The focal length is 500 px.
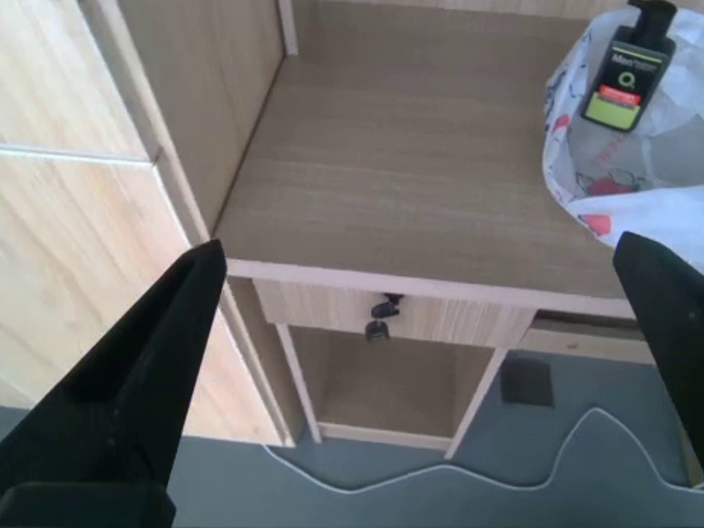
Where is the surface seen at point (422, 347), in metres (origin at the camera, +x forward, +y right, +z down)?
(1.003, 0.141, 0.169)

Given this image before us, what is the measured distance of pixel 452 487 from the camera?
97.2 centimetres

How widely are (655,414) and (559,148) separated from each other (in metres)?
0.838

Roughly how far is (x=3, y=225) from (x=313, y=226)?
283 mm

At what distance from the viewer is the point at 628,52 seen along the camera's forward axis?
48.9cm

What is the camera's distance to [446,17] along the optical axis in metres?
0.693

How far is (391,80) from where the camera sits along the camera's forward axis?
24.04 inches

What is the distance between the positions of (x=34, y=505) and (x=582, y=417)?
114.5cm

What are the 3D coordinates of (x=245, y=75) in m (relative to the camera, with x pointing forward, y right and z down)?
(0.524, -0.109, -0.192)

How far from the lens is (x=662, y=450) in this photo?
3.260 feet

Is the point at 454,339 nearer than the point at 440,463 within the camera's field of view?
Yes

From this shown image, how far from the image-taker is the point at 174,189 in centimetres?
41.7

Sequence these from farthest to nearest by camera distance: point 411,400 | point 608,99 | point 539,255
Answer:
point 411,400, point 608,99, point 539,255

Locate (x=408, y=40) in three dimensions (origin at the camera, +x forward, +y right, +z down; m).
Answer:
(0.661, 0.074, -0.291)

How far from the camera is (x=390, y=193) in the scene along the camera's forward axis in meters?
0.504

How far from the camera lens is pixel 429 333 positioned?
1.813 feet

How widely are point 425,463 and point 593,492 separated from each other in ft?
1.081

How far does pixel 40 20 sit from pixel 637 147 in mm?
539

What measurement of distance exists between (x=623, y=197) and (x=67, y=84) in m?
0.411

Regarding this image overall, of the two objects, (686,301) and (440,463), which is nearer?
(686,301)

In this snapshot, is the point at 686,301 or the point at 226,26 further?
the point at 226,26

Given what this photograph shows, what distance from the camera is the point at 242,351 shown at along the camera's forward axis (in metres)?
0.636

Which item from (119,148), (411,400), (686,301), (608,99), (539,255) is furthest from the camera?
(411,400)
